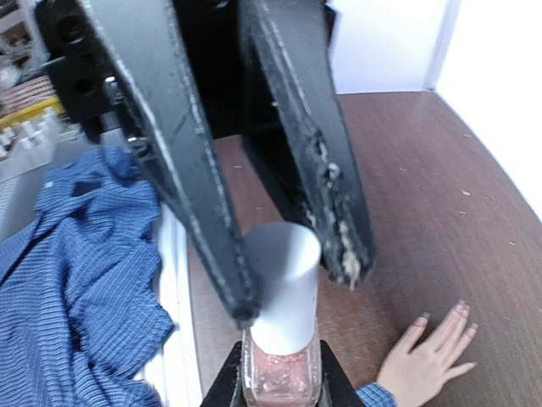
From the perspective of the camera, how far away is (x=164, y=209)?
464 millimetres

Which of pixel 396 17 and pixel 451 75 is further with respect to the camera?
pixel 451 75

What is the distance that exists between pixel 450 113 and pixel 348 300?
0.608 m

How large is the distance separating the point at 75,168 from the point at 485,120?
98.6 centimetres

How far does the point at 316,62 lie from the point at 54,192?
61.4cm

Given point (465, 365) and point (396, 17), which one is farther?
point (396, 17)

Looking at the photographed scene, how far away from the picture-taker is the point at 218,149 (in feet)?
1.816

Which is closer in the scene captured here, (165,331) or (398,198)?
(165,331)

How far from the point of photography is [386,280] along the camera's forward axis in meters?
0.387

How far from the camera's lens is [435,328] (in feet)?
1.104

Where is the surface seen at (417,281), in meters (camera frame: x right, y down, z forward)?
(0.214, 0.119, 0.384)

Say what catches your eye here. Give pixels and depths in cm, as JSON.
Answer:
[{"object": "bottle", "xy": [282, 365], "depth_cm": 6.4}]

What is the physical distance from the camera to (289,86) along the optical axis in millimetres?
48

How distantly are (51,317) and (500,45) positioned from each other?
1.013 meters

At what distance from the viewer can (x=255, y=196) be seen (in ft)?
1.581

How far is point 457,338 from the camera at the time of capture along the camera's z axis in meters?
0.305

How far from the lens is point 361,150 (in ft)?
1.815

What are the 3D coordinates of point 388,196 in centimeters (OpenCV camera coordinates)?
(20.0, -0.9, 48.2)
